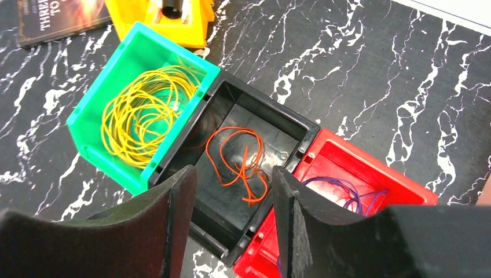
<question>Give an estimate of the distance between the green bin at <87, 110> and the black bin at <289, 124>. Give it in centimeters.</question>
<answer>23 cm</answer>
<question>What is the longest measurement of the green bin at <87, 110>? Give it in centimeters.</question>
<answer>18 cm</answer>
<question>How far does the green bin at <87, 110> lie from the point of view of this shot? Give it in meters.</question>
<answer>0.29 m</answer>
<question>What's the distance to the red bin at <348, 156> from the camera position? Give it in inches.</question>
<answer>10 in</answer>
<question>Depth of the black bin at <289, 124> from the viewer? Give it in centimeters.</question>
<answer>27 cm</answer>
